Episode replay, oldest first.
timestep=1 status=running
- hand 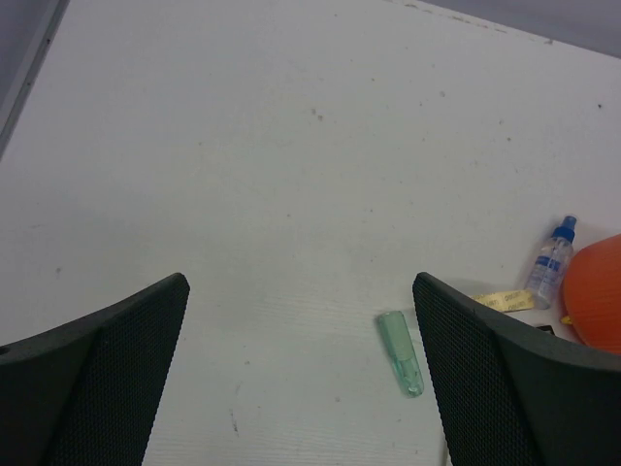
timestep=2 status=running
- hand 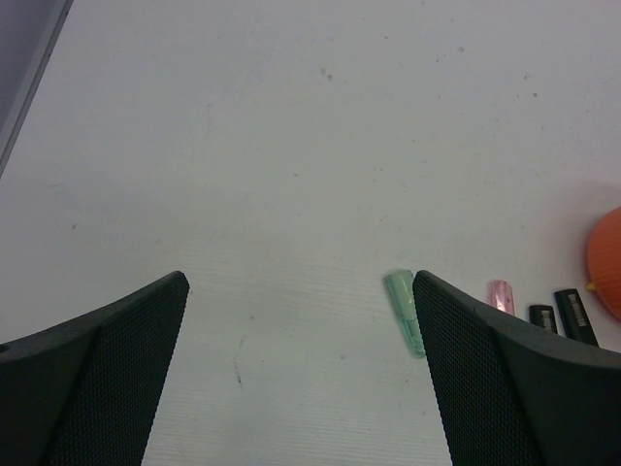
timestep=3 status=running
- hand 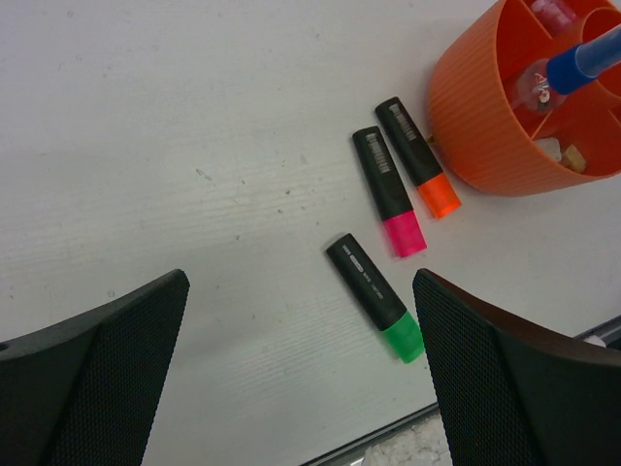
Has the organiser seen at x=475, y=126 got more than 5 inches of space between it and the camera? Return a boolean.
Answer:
true
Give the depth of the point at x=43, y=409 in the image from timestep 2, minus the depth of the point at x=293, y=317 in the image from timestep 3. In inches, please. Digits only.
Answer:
-7.8
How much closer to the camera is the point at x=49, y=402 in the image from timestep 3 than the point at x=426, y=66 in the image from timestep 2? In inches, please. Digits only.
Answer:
15.4
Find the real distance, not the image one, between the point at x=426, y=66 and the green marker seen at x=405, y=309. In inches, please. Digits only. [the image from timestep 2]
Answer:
11.8
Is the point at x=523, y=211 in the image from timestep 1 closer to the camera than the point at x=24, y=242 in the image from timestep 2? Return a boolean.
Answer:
false
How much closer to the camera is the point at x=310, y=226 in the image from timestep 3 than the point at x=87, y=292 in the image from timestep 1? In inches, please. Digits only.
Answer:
2.4
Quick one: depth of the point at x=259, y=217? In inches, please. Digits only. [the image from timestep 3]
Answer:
10.6
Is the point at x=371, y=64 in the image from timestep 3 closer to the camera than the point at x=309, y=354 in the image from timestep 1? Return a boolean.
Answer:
true
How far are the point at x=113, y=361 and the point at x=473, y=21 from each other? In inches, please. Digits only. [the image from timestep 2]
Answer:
22.4
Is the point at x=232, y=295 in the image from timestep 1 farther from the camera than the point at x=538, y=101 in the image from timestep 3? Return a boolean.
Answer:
true
